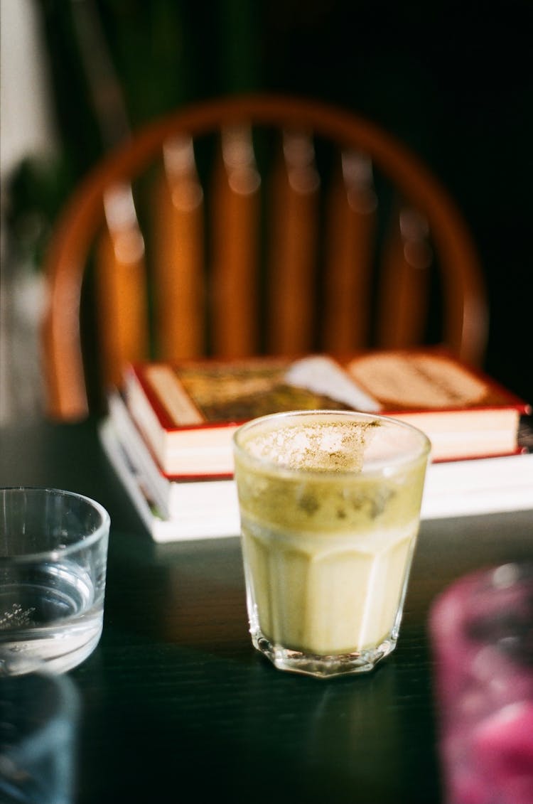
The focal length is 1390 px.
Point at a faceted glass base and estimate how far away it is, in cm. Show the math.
Location: (322, 662)
Edge pixels: (253, 645), (391, 651)
Apparent span = sqrt((391 - 253)**2 + (651 - 645)**2) = 138 px
Actual span ~ 5.9 cm
Distance = focal length * actual span / apparent span = 1390 * 5.9 / 138 = 59.4 cm
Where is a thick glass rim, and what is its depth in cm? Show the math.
Location: (325, 474)
Edge pixels: (232, 441), (430, 446)
Apparent span = sqrt((430 - 232)**2 + (446 - 441)**2) = 198 px
Actual span ~ 8.2 cm
Distance = focal length * actual span / apparent span = 1390 * 8.2 / 198 = 57.6 cm
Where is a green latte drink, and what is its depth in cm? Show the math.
Location: (328, 534)
Edge pixels: (320, 676), (332, 411)
Apparent span = sqrt((332 - 320)**2 + (676 - 411)**2) = 265 px
Actual span ~ 11.2 cm
Distance = focal length * actual span / apparent span = 1390 * 11.2 / 265 = 58.7 cm
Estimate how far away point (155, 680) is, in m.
0.585
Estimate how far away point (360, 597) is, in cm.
58.3
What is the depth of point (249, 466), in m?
0.573
